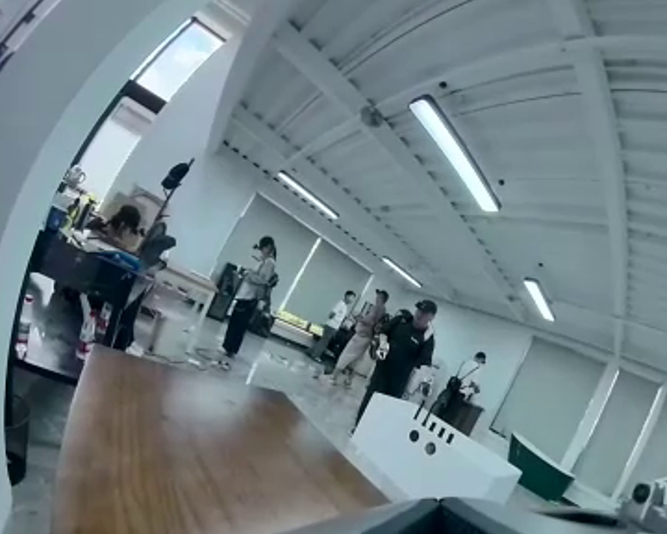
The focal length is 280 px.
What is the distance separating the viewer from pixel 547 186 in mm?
2059

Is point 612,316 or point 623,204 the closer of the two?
point 623,204

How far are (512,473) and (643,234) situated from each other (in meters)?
2.405

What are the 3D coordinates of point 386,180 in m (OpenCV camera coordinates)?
(0.638, -1.141, 3.752)

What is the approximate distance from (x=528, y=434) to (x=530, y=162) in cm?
375.9

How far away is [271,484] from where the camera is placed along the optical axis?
0.425 meters

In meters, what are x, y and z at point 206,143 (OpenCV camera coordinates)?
(-2.259, -2.192, 5.178)

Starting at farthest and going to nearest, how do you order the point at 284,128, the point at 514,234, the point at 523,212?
1. the point at 284,128
2. the point at 514,234
3. the point at 523,212

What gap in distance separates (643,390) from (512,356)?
84.46 inches

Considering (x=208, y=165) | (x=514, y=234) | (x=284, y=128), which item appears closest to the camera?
(x=514, y=234)

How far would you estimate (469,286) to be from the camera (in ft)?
14.059

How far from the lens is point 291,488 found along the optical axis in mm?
431

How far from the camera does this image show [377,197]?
4331 millimetres

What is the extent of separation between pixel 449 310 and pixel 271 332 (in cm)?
324.0

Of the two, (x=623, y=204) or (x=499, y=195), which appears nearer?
(x=623, y=204)

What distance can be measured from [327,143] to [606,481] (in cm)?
613.8

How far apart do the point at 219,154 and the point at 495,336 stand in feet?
18.991

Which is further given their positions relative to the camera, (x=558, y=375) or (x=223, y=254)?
(x=223, y=254)

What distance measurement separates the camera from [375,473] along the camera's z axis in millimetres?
1946

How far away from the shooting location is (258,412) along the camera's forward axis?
0.716m

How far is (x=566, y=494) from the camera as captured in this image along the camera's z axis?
215.9 cm

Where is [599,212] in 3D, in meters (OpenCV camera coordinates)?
(2.187, -0.666, 1.801)

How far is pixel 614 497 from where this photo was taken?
1.630 metres
